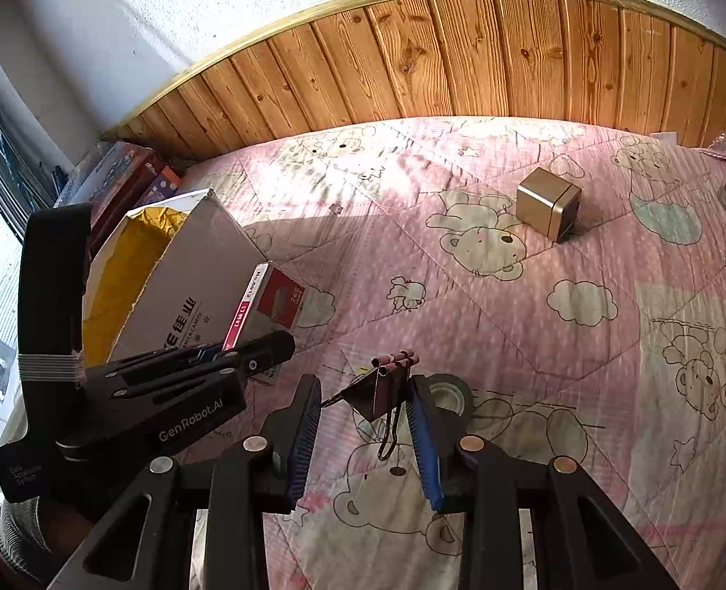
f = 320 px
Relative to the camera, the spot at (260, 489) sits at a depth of 6.1 cm.
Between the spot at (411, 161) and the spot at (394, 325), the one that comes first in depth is the spot at (394, 325).
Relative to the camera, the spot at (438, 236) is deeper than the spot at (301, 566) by 13.6 cm.
